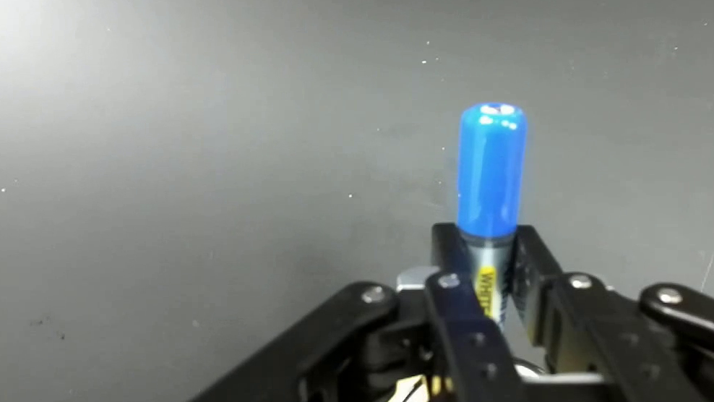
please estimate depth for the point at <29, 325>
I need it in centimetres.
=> 28.1 cm
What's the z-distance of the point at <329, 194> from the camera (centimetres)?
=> 30.5 cm
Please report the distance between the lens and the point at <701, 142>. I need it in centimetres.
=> 33.4 cm
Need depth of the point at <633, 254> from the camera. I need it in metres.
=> 0.319 m
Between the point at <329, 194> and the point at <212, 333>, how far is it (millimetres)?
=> 98 mm
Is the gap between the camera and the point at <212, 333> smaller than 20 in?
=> Yes
